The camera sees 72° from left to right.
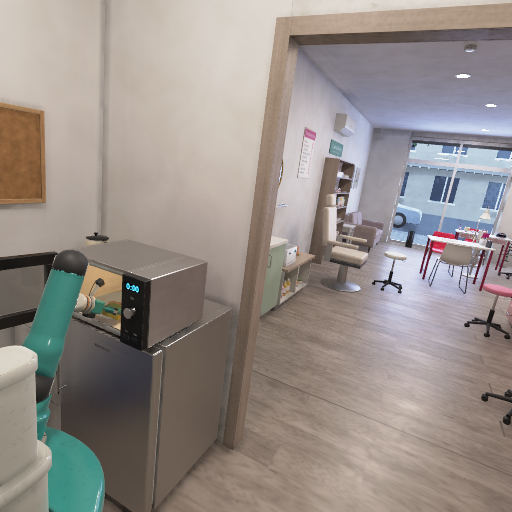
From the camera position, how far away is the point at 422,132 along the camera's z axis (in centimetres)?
903.9

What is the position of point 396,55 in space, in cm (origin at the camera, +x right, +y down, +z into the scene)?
(158.8, -226.5, 394.1)

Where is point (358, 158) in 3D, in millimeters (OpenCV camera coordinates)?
(2500, -2378, 8508)

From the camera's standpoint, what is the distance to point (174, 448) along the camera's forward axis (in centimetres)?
159.9

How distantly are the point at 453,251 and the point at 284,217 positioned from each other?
2.915 meters

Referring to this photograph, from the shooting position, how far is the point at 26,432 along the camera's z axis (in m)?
0.672

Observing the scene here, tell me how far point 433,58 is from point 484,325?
128.75 inches

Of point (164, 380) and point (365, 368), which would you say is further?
point (365, 368)

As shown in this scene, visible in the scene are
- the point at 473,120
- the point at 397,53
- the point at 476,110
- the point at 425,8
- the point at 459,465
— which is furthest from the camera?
the point at 473,120

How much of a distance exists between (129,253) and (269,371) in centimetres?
173.3

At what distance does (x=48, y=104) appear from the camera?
5.696ft

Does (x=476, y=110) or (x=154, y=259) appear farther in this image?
(x=476, y=110)

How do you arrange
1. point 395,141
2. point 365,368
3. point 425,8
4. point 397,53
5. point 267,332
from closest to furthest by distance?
point 425,8 → point 365,368 → point 267,332 → point 397,53 → point 395,141

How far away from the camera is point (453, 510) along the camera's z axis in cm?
179.7

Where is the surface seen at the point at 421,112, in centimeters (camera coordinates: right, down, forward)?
(319.0, -276.6, 672.3)

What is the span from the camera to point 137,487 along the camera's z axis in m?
1.485

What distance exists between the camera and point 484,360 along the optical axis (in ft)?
11.454

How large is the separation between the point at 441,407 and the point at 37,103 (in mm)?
3244

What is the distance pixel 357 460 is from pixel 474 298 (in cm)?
457.6

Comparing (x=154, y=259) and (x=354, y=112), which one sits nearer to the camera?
(x=154, y=259)

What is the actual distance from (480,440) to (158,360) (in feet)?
7.510

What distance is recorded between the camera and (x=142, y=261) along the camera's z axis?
1.425 metres

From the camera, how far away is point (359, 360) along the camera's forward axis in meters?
3.168
